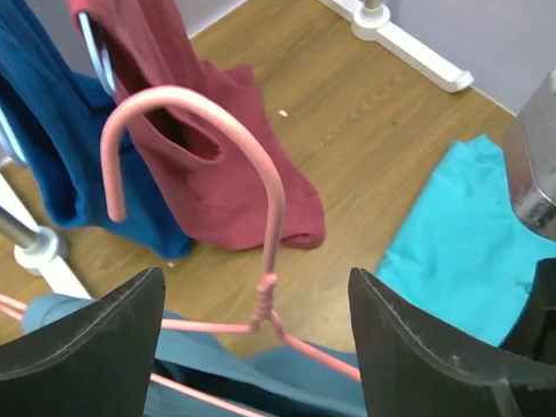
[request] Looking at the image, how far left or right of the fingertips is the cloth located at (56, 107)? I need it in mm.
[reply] 156 to the left
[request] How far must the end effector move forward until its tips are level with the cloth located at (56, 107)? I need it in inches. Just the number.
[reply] 7.8
